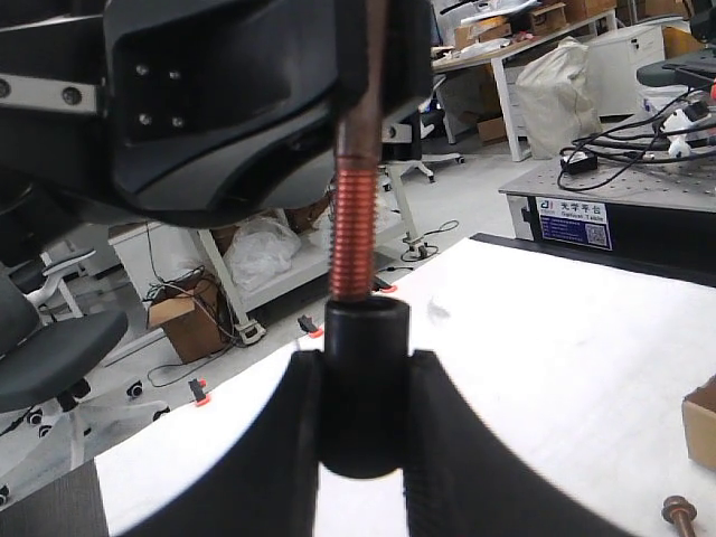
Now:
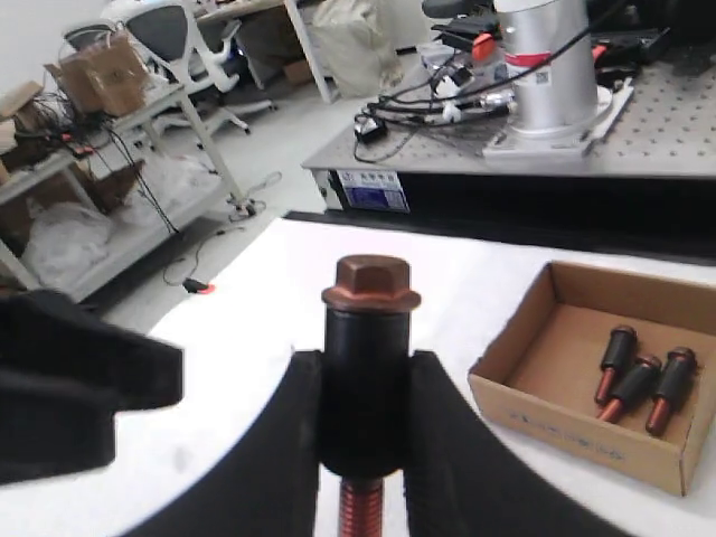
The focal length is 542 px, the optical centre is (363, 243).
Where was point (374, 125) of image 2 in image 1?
[584, 156]
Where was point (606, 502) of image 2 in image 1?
out of view
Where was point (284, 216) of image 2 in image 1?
[472, 237]
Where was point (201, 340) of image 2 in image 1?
hidden
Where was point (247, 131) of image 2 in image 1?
[432, 179]
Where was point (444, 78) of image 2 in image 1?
[676, 112]
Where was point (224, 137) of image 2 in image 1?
[409, 181]
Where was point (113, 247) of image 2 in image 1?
[297, 262]
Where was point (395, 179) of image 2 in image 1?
[601, 211]
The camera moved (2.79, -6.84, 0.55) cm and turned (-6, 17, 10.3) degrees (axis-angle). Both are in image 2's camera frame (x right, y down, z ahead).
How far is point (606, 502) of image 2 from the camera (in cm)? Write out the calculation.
In image 1: out of view, so can't triangulate
Depth ≈ 35.9 cm
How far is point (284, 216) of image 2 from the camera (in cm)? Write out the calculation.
In image 1: (472, 237)
Lens distortion: small
Without the rotation = (472, 237) rotated by (6, -17, -10.3) degrees = (303, 175)
Disparity in y = 175 - 216 = -41 px
Pixels from centre = 175 - 243 = -68 px
Depth = (focal length * move down - pixels from centre * move ahead) / disparity = (542 * (-6.84) - (-68) * 0.55) / (-41) = (-3707.28 - (-37.4)) / (-41) = -3669.88 / (-41) = 89.5 cm
